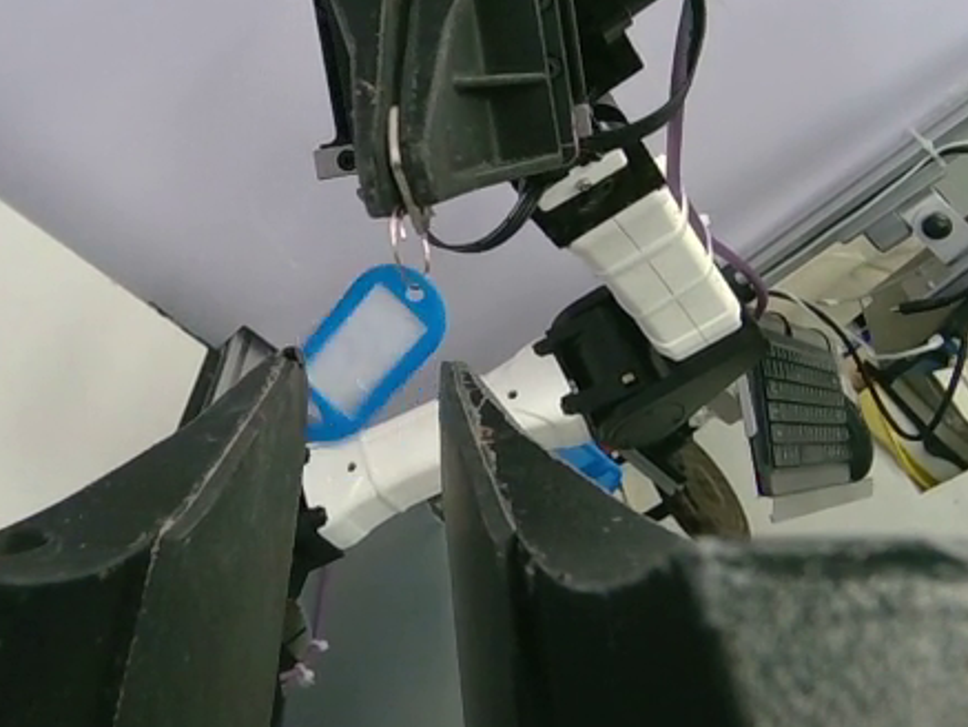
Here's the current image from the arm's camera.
lateral move to align with the blue plastic tag at pixel (384,329) (centimeters; count right as positive): 0.2
the blue plastic tag at pixel (384,329) forward separation from fingertips along the gripper's axis (centimeters): 2.1
